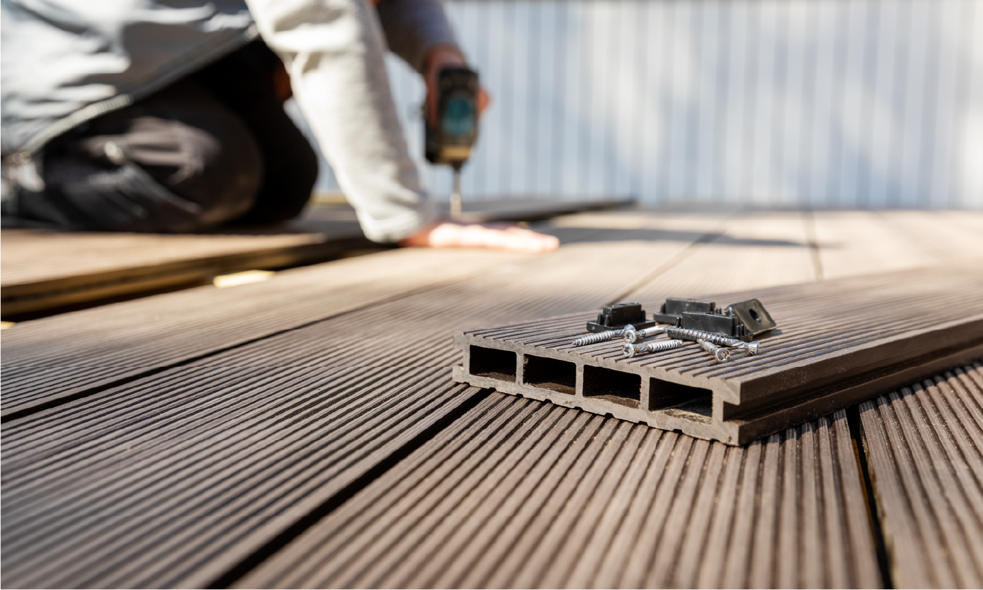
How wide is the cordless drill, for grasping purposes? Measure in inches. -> about 2.4 in
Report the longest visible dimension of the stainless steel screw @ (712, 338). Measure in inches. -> about 1.9 in
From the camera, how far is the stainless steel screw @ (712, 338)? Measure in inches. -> about 22.3 in
